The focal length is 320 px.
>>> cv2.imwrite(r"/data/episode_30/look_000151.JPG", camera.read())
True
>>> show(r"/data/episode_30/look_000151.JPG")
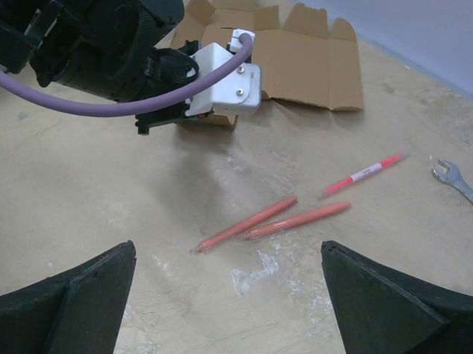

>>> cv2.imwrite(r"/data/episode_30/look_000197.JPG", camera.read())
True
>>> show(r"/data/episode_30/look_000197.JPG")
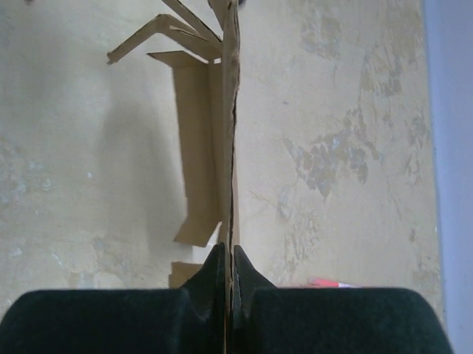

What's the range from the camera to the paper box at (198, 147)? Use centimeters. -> approximately 41.8cm
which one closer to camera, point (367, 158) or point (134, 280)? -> point (134, 280)
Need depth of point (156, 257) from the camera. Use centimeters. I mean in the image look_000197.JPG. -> approximately 39.3cm
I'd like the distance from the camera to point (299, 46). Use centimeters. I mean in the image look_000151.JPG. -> approximately 57.2cm
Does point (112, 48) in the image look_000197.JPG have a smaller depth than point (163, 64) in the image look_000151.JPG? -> no
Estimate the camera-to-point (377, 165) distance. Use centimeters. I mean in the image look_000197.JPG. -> approximately 55.8cm
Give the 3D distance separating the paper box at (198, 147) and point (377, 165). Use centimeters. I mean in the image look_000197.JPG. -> approximately 32.6cm
